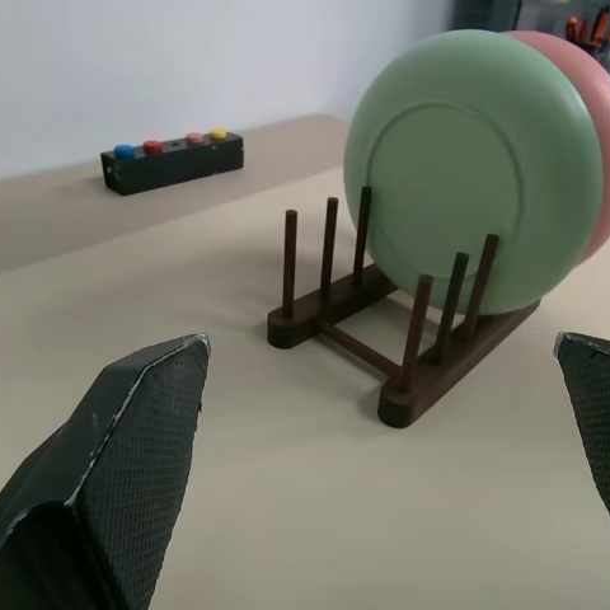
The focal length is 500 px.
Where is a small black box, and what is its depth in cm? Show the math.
Location: (173, 159)
Edges: (103, 173), (243, 151)
Size in pixels = √((243 − 103)² + (173 − 151)²) = 142 px
Real size ≈ 17.2 cm
Depth = focal length × real size / size in pixels = 500 × 17.2 / 142 = 60.6 cm
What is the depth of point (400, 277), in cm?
38.9
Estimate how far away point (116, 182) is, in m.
0.556
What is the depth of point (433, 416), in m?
0.309
